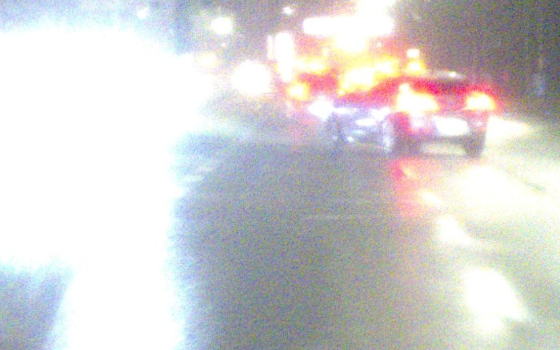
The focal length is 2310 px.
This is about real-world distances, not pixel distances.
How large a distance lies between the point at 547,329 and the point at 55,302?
134 inches

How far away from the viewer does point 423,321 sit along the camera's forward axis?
1436 cm

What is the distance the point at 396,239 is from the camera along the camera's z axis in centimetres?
2068

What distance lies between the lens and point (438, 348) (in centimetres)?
1308

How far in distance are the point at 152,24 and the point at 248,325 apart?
92.3 ft

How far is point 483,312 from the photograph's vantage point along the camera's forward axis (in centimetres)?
1494

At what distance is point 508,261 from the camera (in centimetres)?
1849

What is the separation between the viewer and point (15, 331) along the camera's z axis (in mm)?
13877

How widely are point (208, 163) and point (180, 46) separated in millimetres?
2176

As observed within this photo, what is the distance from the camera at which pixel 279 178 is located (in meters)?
42.3

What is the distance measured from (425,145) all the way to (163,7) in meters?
5.51

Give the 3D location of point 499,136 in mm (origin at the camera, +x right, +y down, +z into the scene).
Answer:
(3901, -673, 40976)

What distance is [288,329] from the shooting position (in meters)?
14.0

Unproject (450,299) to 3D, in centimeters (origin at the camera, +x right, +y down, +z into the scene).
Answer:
(117, 85, 1578)

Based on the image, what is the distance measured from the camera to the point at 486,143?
40.8 metres

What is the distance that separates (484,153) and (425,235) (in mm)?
19789

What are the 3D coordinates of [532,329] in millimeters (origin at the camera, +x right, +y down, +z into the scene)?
(1533, 929, 14022)
